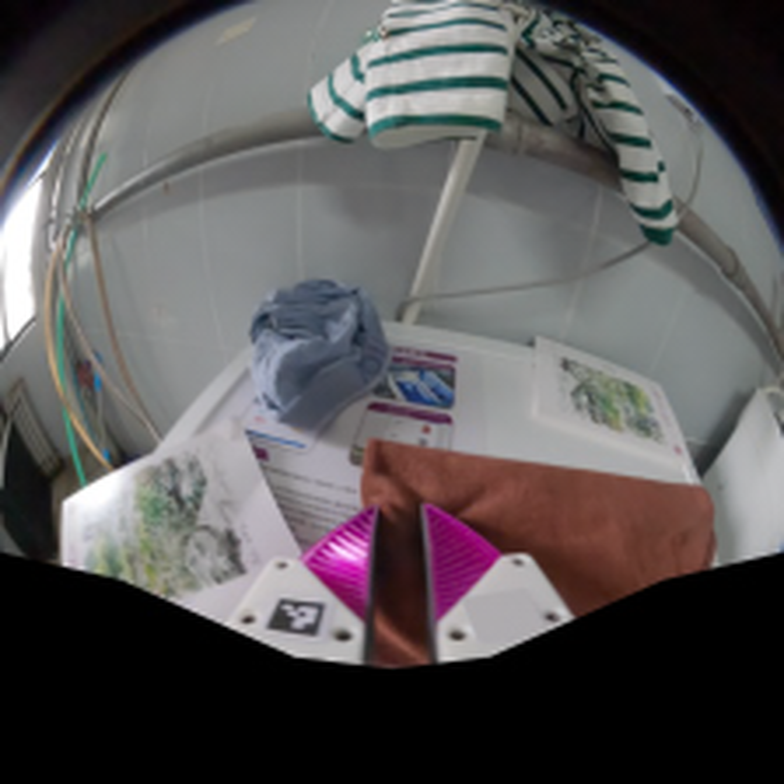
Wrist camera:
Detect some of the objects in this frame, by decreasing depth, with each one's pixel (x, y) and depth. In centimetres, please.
paper with green painting: [575, 390]; 31.2 cm
crumpled blue cloth: [320, 344]; 27.9 cm
metal pipe: [467, 152]; 19.2 cm
paper with green painting: [194, 523]; 16.2 cm
brown cloth: [600, 540]; 16.0 cm

